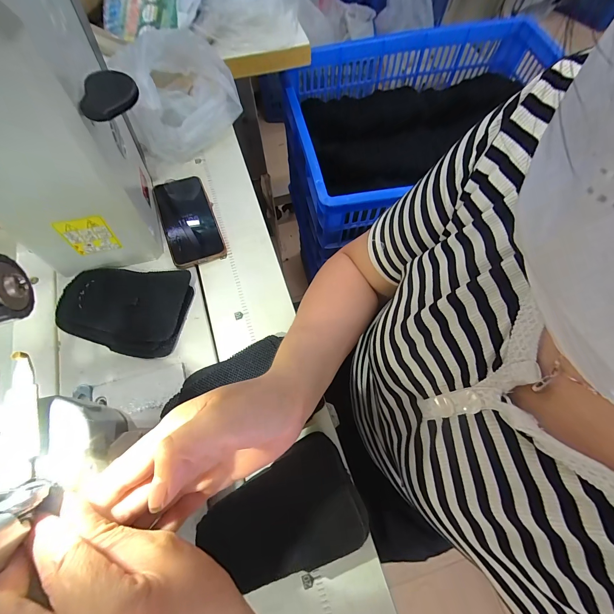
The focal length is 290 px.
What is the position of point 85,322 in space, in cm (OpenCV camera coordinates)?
(-26.6, 1.8, 35.3)

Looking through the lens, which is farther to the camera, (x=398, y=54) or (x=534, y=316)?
(x=398, y=54)

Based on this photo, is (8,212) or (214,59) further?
(214,59)

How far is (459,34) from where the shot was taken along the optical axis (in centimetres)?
74.6

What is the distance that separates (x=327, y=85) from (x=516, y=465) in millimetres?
894

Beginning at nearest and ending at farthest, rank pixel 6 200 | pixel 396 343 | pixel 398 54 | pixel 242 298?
pixel 396 343
pixel 6 200
pixel 242 298
pixel 398 54

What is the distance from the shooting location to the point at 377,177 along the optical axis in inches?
27.93

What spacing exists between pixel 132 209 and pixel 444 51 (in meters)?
0.890

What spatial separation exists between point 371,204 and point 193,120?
0.335 metres

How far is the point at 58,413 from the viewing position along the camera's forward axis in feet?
0.585

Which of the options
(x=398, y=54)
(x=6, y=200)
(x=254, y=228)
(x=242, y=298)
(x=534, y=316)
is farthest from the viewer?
(x=398, y=54)

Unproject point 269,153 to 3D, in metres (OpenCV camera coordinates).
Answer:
(-0.192, -0.783, 1.501)

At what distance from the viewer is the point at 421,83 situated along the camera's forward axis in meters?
0.814

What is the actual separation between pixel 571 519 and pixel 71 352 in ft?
1.546

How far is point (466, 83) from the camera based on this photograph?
2.716 ft

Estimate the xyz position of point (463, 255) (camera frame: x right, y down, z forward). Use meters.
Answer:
(0.107, -0.035, 0.201)

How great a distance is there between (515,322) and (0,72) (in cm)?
37.0

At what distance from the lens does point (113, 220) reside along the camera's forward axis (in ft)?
1.111

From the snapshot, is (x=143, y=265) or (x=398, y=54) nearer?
(x=143, y=265)

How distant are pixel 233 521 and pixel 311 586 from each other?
110mm

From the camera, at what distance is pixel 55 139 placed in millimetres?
247

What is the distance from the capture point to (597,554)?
0.140m

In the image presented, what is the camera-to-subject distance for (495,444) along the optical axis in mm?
183
